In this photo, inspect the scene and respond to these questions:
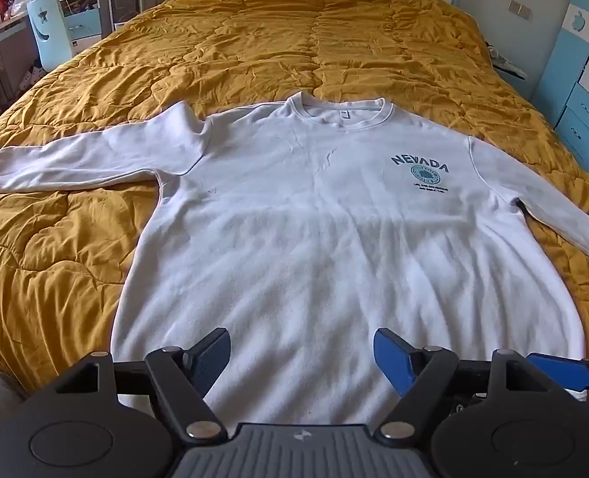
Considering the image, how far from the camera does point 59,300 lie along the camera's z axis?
248mm

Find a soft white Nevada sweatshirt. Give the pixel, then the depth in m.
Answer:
[322, 235], 0.332 m

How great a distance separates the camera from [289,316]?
259mm

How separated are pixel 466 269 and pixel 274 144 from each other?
307 millimetres

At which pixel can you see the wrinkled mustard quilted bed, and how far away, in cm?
(56, 243), 29.3 cm

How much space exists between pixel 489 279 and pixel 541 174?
40.2 cm

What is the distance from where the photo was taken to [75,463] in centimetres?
4.1

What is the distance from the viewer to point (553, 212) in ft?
1.408

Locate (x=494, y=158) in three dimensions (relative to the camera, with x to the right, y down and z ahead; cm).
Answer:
(35.5, -14.8, 50.2)

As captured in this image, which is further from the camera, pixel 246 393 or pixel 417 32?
pixel 417 32

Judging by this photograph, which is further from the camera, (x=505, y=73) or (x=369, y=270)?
(x=505, y=73)

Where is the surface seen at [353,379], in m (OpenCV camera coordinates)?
(0.044, 0.105, 0.230)

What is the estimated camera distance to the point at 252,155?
442 millimetres

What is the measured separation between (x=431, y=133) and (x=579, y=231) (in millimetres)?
320

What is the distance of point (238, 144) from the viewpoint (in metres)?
0.465

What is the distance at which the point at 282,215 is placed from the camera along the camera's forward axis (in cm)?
35.3

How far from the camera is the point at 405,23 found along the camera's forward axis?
4.081 ft

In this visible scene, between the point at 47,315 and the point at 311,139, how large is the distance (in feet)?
1.373

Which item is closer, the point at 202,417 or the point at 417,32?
the point at 202,417
